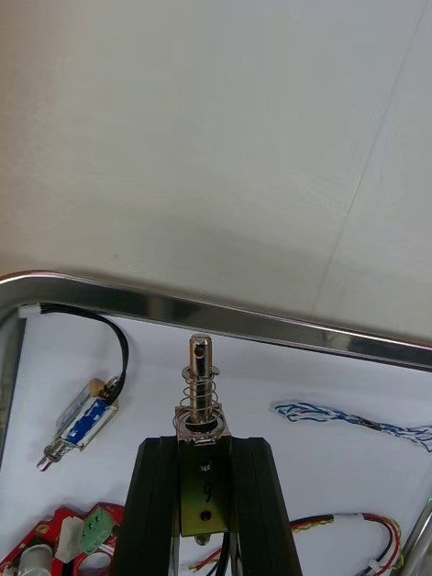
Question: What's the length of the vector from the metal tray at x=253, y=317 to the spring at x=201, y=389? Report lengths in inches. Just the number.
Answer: 2.3

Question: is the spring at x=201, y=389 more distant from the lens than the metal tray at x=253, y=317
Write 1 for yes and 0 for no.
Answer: 0

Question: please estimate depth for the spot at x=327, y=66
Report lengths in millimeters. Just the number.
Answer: 165

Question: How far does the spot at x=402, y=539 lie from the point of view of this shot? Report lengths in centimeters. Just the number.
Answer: 28.7

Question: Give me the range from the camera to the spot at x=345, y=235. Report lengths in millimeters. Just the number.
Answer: 194

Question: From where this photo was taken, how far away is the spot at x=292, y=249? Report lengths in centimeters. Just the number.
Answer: 18.8

